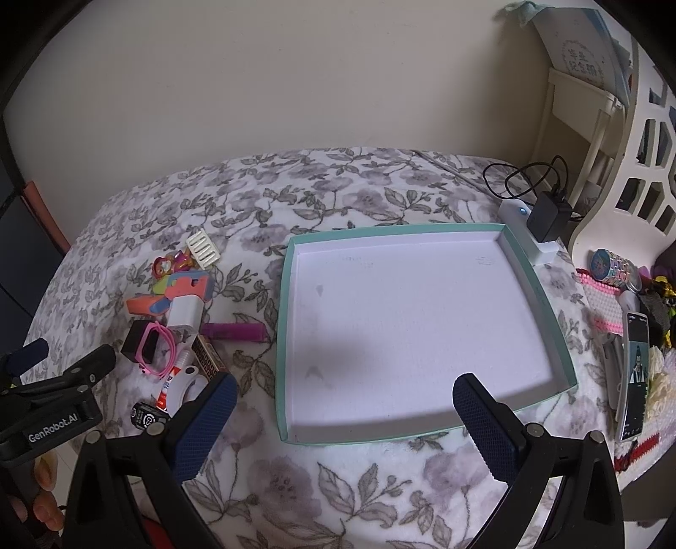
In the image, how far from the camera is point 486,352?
236 mm

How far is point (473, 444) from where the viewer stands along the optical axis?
0.618 ft

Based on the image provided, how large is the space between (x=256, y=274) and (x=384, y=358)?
19.2 centimetres

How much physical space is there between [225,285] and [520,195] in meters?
0.528

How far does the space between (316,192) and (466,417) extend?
1.323ft

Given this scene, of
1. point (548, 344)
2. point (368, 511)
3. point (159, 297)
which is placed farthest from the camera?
point (159, 297)

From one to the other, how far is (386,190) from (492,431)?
393mm

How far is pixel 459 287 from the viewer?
11.11 inches

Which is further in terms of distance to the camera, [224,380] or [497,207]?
[497,207]

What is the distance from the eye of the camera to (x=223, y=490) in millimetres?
177

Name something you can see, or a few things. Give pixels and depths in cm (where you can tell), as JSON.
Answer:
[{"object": "white shelf", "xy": [583, 127]}, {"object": "wristwatch", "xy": [613, 266]}, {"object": "black adapter", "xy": [549, 220], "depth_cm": 24.8}, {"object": "phone", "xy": [634, 393]}, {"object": "teal-rimmed tray", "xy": [427, 228], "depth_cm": 30.8}]

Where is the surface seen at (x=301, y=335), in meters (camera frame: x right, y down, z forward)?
(-0.043, 0.040, 0.266)

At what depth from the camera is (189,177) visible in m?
0.531

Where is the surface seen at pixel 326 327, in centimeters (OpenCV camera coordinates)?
(-1.7, 3.1, 27.0)

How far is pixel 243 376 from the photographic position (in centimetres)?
24.7

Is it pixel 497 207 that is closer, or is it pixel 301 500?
pixel 301 500

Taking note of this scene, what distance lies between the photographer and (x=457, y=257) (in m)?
0.308

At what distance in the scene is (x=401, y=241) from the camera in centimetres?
32.2
